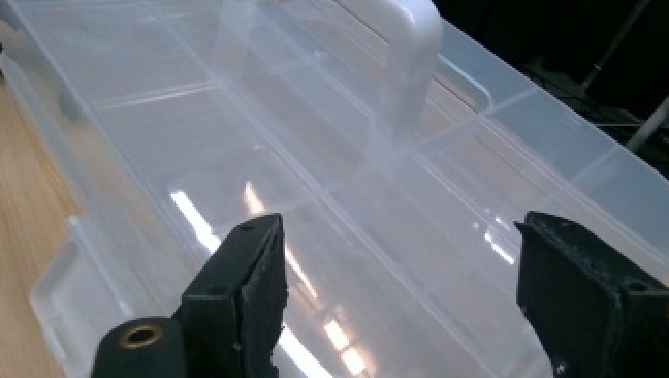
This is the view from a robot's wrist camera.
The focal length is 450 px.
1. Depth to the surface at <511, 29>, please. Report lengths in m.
1.68 meters
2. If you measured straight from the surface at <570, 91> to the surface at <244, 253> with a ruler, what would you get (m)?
2.14 meters
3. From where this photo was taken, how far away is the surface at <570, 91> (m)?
1.90 meters
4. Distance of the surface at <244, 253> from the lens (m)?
0.08 meters
